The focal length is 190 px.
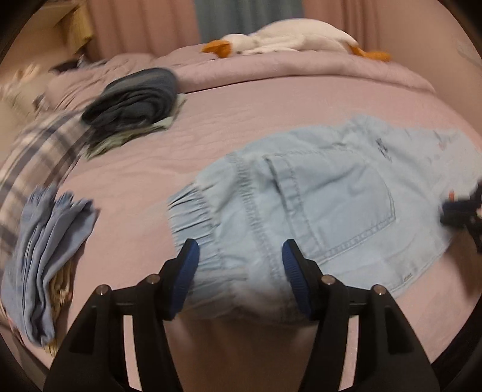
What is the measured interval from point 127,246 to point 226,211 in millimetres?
107

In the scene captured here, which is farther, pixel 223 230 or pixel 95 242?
pixel 95 242

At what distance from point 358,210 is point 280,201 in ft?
0.22

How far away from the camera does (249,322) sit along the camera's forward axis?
0.330ft

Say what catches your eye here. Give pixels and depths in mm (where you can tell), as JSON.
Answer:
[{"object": "folded blue cloth", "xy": [51, 250]}, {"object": "plaid blanket", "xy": [39, 150]}, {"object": "white plush goose", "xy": [289, 38]}, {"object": "bunched pink duvet", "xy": [301, 72], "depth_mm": 436}]

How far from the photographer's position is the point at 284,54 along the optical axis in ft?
1.43

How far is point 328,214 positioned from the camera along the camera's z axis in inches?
5.23

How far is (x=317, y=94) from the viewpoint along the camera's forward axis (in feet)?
1.10

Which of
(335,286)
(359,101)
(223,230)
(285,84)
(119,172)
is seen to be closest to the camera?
(335,286)

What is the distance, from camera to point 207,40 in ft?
2.89

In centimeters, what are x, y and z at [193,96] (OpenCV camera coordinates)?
(-12.9, -26.4, 42.1)

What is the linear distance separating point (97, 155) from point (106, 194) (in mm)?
180

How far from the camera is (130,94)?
10.01 inches

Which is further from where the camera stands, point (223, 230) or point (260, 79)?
point (260, 79)

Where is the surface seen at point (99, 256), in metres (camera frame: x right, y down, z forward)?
(-0.149, 0.061, 0.141)

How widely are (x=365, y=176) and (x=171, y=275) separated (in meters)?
0.17

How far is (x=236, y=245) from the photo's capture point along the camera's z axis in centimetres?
12.0

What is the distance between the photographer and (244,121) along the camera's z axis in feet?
0.89
